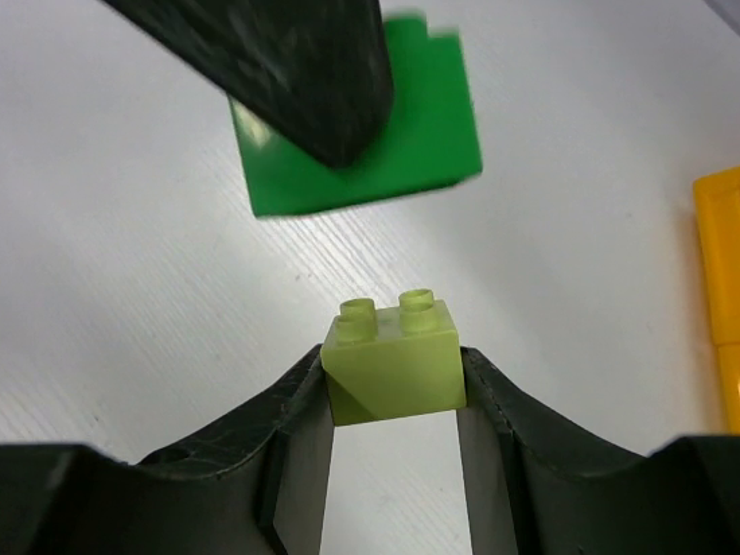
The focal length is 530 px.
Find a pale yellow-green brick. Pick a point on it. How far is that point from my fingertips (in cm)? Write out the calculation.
Where the fingertips would meet: at (395, 358), depth ~ 14.9 cm
Pale yellow-green brick: at (392, 360), depth ~ 12.0 cm
Ahead = object depth - fingertip depth = 12.0 - 14.9 = -2.9 cm
Right of the fingertips ~ -0.1 cm
Down from the fingertips ~ -0.3 cm
Straight-line distance = sqrt(ahead**2 + right**2 + down**2) = sqrt((-2.9)**2 + (-0.1)**2 + (-0.3)**2) = 2.9 cm
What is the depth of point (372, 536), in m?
0.302
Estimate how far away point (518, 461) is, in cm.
7.2
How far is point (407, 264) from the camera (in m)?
0.350
